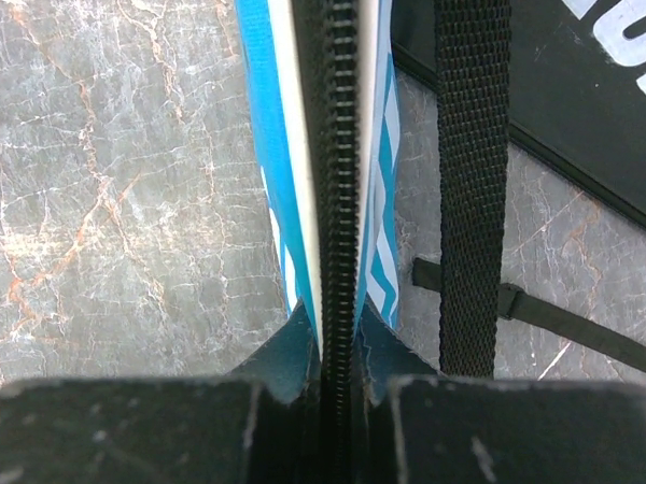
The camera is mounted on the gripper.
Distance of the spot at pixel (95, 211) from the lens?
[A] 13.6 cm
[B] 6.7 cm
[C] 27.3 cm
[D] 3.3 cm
[C] 27.3 cm

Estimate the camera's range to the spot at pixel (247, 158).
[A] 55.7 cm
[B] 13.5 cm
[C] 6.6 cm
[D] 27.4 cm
[D] 27.4 cm

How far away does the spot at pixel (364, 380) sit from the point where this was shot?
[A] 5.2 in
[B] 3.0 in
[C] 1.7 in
[B] 3.0 in

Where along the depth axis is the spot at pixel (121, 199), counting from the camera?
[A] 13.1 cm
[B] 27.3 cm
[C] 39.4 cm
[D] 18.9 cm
[B] 27.3 cm

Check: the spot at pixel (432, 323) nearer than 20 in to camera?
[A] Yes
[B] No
[A] Yes

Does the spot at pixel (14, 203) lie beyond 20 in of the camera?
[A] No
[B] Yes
[A] No

